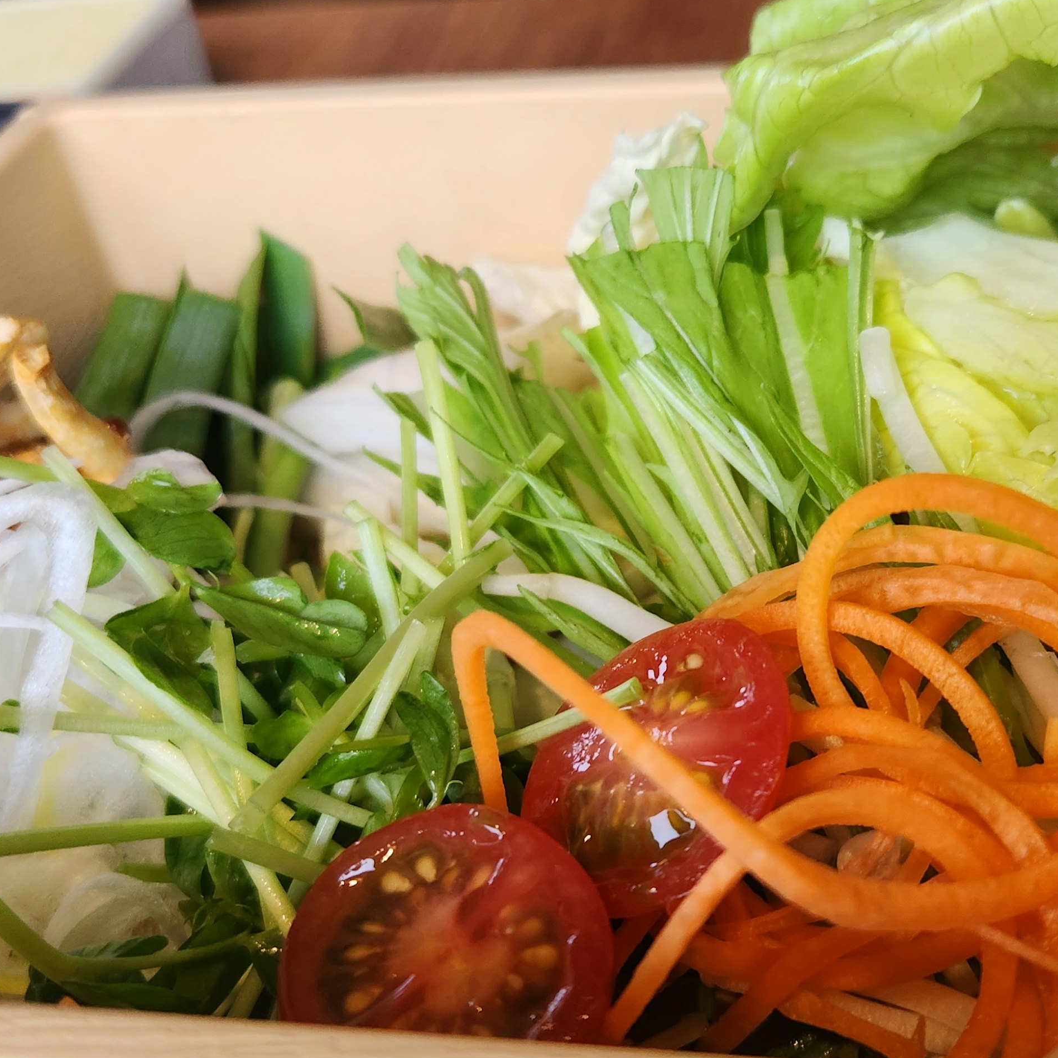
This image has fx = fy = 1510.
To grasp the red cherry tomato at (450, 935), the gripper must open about 3.0 centimetres.
